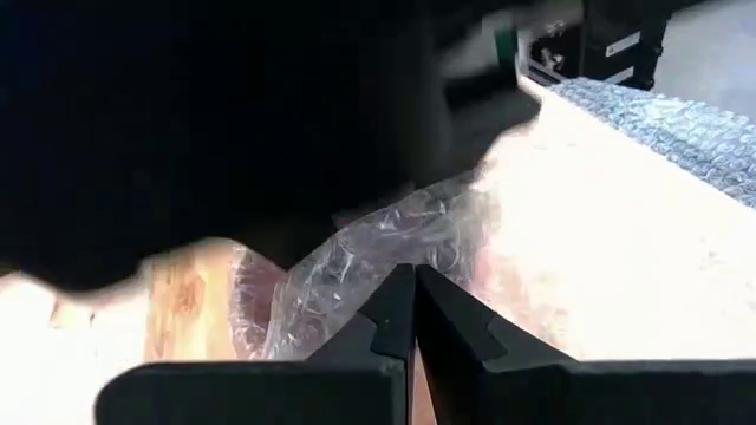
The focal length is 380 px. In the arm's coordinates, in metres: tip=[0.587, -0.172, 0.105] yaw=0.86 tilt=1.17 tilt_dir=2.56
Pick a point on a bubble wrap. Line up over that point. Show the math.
Bubble wrap: at (691, 131)
Where the gripper would land: (468, 415)
Offset right in the picture ≈ 0.179 m
Offset up in the picture ≈ 0.162 m
Picture right, in the arm's axes = (cos(yaw), sin(yaw)) = (cos(0.86), sin(0.86)) = (0.652, 0.758)
Picture up, in the arm's axes = (-sin(yaw), cos(yaw)) = (-0.758, 0.652)
Move = offset right * picture right + offset up * picture up = 0.179 * (0.652, 0.758) + 0.162 * (-0.758, 0.652) = (-0.006, 0.241) m
Target = tip + move = (0.587, -0.172) + (-0.006, 0.241) = (0.581, 0.069) m
Length of the move = sqrt((-0.006)^2 + 0.241^2) = 0.241 m
Lined up before moving (within 0.02 m)? 0.241 >= 0.02, so no
